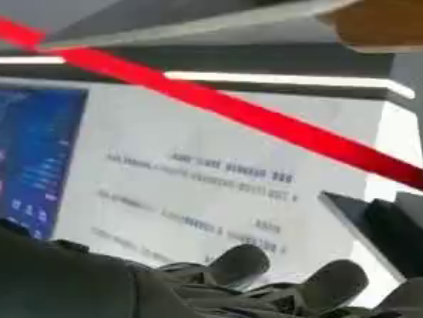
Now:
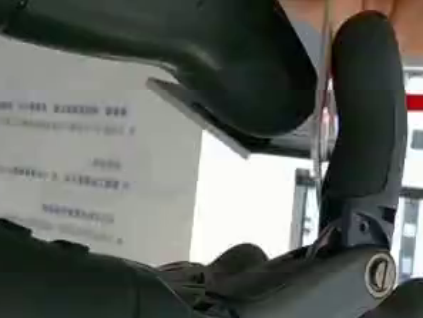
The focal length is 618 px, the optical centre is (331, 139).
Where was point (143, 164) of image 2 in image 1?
[301, 232]
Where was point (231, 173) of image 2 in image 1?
hidden
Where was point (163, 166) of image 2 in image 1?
[320, 236]
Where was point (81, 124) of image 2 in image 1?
[249, 185]
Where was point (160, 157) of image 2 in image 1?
[318, 227]
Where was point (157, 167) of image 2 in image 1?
[314, 236]
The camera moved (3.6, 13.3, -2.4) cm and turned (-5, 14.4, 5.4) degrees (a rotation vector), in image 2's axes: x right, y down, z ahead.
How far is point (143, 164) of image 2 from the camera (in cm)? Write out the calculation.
In image 1: (301, 232)
Lens distortion: small
Corrected for the turn = (301, 232) rotated by (5, -14.4, -5.4) degrees = (148, 190)
Disparity in y = 190 - 164 = 26 px
Pixels from centre = 190 - 139 = 51 px
Depth = (focal length * move down - pixels from centre * move ahead) / disparity = (618 * 13.3 - 51 * (-2.4)) / 26 = (8219.4 - (-122.4)) / 26 = 8341.8 / 26 = 320.8 cm
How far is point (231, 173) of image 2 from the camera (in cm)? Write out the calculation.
In image 1: hidden, so can't triangulate
Depth ≈ 333.7 cm
